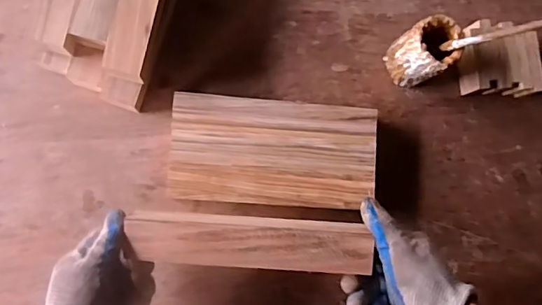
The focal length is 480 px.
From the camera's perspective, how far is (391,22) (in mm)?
657

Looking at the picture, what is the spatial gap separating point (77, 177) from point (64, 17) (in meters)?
0.19

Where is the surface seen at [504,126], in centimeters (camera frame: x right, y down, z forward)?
(33.1, -3.6, 67.6)

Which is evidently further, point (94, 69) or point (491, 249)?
point (491, 249)

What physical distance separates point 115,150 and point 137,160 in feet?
0.09

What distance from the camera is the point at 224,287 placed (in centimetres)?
60.4

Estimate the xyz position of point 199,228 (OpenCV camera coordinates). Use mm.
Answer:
(-71, 76, 475)

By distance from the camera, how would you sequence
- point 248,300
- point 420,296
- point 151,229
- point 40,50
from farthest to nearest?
1. point 248,300
2. point 40,50
3. point 151,229
4. point 420,296

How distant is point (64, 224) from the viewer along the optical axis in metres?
0.58

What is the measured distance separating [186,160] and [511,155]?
446mm

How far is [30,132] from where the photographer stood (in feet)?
1.89

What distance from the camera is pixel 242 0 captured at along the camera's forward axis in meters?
0.63

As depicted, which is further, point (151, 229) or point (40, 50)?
point (40, 50)

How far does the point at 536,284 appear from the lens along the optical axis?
0.65 metres

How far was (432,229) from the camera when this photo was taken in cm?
63.9

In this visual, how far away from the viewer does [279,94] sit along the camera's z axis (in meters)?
0.63

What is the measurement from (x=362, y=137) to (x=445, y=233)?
0.18 meters

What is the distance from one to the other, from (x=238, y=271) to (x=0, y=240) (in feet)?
0.94

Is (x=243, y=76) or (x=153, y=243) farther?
(x=243, y=76)

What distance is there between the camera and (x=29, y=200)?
57.0cm

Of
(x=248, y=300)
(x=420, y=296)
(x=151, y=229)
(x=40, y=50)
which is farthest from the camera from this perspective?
(x=248, y=300)

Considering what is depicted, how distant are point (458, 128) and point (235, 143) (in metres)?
0.32

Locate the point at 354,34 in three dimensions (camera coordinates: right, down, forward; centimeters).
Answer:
(11.5, -16.2, 65.6)
